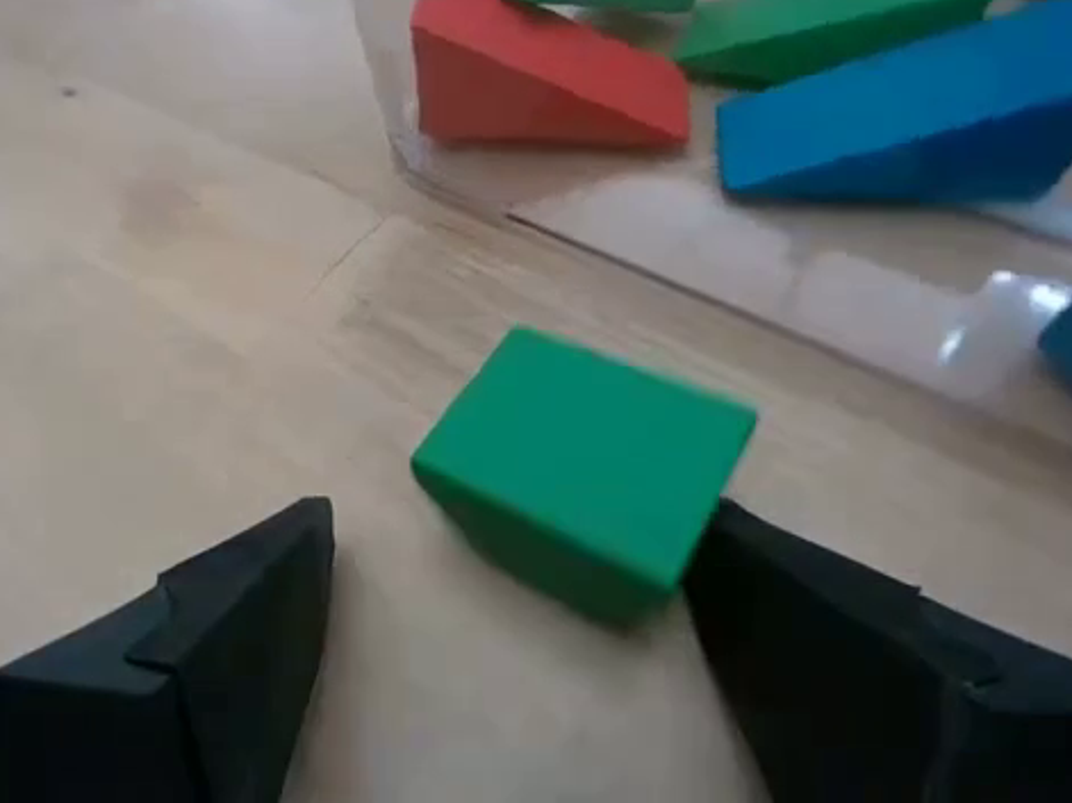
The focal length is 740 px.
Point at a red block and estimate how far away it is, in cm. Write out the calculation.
Pixel: (529, 78)
Edges: (415, 60), (679, 71)
Span in pixels = sqrt((679 - 415)^2 + (71 - 60)^2) = 264 px
Physical span: about 5.6 cm
Depth = focal length * physical span / span in pixels = 740 * 5.6 / 264 = 15.7 cm
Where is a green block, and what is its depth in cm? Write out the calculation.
Pixel: (579, 451)
Edges: (449, 407), (701, 527)
Span in pixels = sqrt((701 - 449)^2 + (527 - 407)^2) = 279 px
Physical span: about 3.4 cm
Depth = focal length * physical span / span in pixels = 740 * 3.4 / 279 = 9.0 cm
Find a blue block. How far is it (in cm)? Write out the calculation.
Pixel: (954, 119)
Edges: (901, 48), (950, 202)
Span in pixels = sqrt((950 - 901)^2 + (202 - 48)^2) = 162 px
Physical span: about 2.9 cm
Depth = focal length * physical span / span in pixels = 740 * 2.9 / 162 = 13.2 cm
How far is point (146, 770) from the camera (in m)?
0.053
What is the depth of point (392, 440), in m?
0.116
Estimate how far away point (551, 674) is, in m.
0.095
